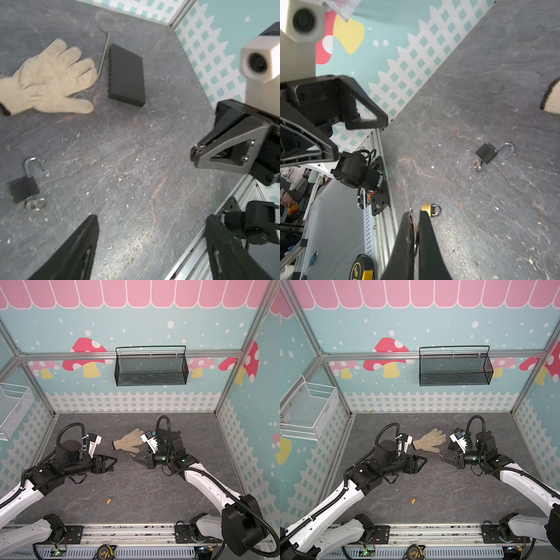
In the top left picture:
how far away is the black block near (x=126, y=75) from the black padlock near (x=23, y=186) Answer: 0.325 m.
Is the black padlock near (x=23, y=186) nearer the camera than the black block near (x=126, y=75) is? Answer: Yes.
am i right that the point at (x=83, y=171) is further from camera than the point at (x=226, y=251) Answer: Yes.
